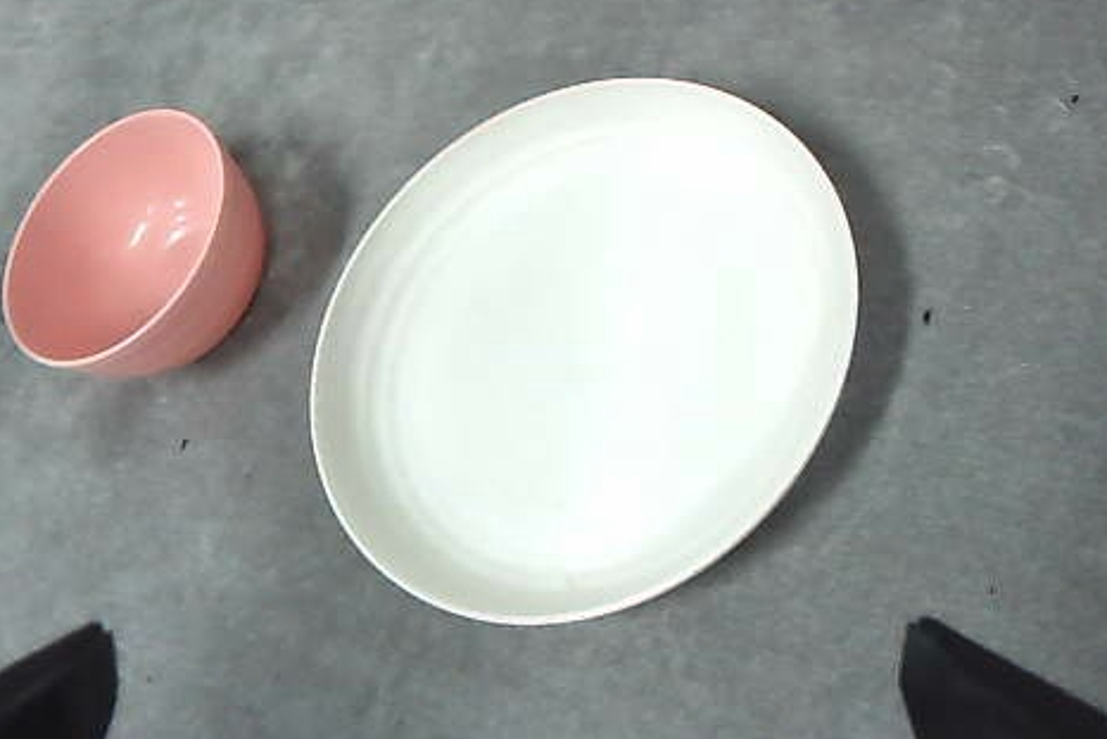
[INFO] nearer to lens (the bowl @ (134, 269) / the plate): the plate
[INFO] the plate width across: 198 millimeters
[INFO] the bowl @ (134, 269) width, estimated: 117 millimeters
